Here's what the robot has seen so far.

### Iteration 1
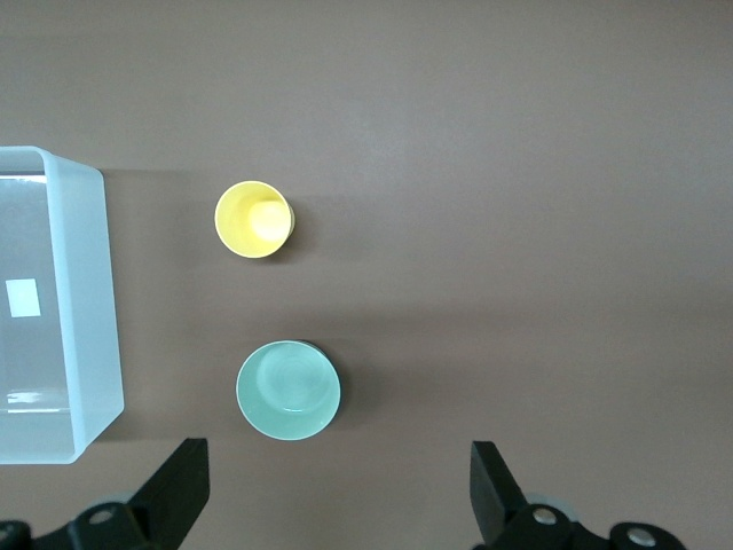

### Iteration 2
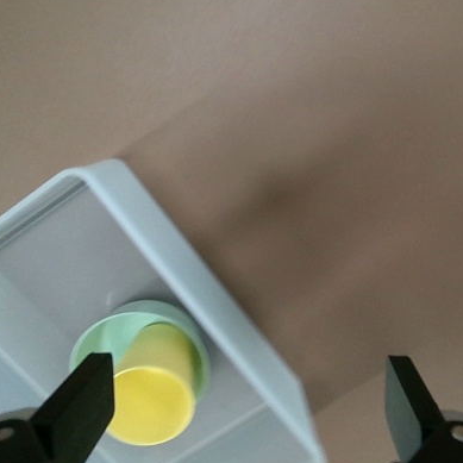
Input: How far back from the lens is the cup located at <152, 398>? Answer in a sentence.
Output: That's 0.339 m.
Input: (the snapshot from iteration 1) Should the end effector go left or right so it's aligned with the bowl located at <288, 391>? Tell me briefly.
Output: Left, judging by the image.
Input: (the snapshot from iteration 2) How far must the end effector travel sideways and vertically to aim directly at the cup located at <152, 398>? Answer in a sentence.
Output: Shift 0.085 m left and 0.108 m down.
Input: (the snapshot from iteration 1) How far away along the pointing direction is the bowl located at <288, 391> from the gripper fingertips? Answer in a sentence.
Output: The bowl located at <288, 391> is 0.383 m ahead.
